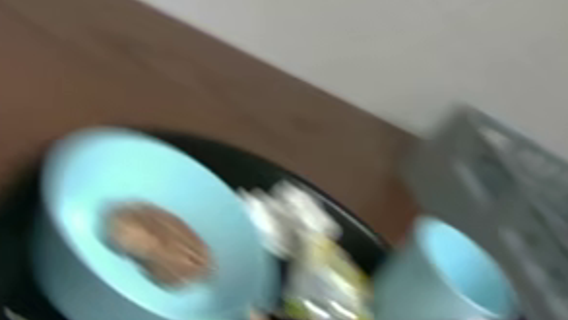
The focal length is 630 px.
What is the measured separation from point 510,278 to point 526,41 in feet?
1.181

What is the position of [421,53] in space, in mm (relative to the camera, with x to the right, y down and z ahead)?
(167, -129, 758)

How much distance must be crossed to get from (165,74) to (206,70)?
0.062m

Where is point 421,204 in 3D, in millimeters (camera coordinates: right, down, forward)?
(149, 48, 672)

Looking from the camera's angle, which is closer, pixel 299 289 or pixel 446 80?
pixel 299 289

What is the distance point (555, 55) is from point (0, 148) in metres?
0.710

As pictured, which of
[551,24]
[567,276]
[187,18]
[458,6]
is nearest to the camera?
[567,276]

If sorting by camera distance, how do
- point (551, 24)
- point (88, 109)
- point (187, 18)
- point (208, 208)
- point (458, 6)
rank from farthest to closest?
1. point (551, 24)
2. point (458, 6)
3. point (187, 18)
4. point (88, 109)
5. point (208, 208)

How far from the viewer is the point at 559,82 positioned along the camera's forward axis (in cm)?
86.0

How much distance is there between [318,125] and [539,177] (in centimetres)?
29.7

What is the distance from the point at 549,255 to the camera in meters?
0.549

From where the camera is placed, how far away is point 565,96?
2.890 ft

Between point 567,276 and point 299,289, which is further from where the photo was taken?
point 567,276

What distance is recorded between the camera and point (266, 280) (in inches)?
13.04

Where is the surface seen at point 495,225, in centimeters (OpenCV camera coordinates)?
(20.4, 6.4, 59.6)

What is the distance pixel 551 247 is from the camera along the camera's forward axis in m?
0.550

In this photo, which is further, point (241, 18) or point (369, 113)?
point (369, 113)

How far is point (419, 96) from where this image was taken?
80.4 cm

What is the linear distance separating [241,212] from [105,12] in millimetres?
281

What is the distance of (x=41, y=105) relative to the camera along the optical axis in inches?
16.11

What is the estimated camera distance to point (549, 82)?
853mm

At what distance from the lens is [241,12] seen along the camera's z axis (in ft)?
2.147

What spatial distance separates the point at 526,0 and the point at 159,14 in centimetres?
43.4
